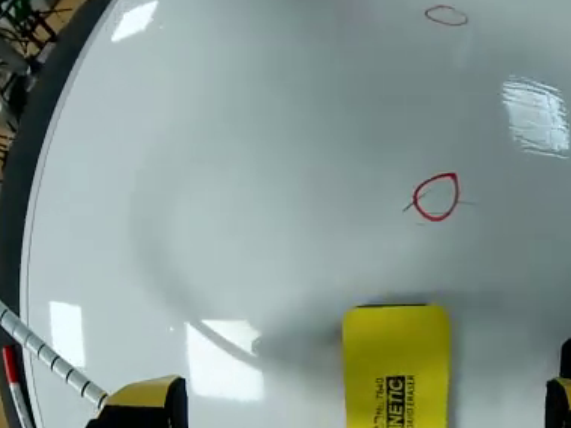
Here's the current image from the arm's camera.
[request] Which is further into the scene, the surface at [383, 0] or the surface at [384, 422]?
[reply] The surface at [383, 0].
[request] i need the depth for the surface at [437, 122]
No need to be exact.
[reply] 17 cm.
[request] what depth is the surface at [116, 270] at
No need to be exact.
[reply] 20 cm.
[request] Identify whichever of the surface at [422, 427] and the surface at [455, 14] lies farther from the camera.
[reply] The surface at [455, 14].
